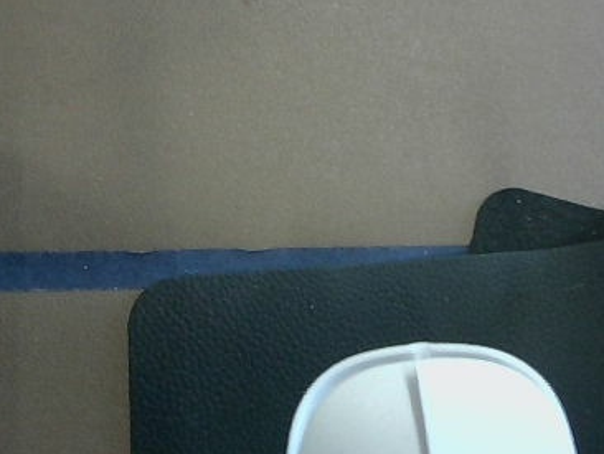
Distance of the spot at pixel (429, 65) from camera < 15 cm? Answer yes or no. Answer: no
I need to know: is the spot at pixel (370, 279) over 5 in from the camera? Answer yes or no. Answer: yes
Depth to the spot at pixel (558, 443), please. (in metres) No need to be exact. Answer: ~0.17 m
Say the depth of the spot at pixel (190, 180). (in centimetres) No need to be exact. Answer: ~20 cm
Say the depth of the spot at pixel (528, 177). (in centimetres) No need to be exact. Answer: ~21 cm
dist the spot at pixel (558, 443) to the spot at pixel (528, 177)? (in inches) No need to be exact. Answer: ~3 in
